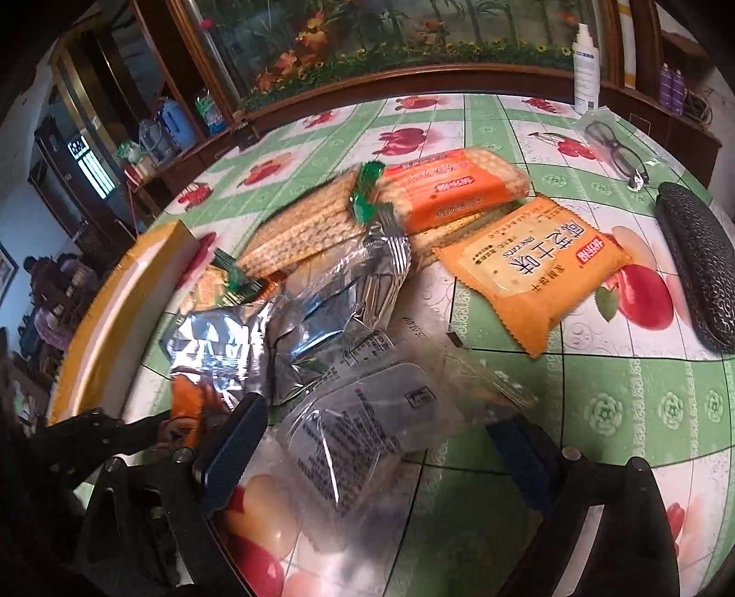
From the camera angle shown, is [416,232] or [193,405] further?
[416,232]

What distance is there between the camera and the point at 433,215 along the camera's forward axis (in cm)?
14.7

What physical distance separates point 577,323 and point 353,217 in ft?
0.412

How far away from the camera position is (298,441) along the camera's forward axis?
88 millimetres

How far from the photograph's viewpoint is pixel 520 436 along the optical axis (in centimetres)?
7.6

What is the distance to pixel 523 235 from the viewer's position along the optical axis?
13.9 cm

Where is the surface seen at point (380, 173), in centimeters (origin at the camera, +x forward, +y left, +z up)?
(14.7, -0.3, 8.1)

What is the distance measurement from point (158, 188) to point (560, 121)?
2263 mm

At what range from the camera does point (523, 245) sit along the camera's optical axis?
135mm

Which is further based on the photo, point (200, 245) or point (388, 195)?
point (200, 245)

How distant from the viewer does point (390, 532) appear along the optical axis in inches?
3.69

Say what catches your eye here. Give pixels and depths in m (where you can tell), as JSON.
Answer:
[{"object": "orange biscuit pack", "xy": [533, 271], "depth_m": 0.125}, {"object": "black glasses case", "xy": [698, 267]}, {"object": "clear plastic packet", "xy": [363, 427]}, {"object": "white spray bottle", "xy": [586, 69]}]

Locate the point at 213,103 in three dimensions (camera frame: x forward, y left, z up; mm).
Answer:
(953, 822, 1089)

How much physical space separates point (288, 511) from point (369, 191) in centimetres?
16.3

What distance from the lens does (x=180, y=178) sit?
1204 mm

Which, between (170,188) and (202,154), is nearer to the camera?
(202,154)

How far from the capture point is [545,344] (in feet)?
0.368

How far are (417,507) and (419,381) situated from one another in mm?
57
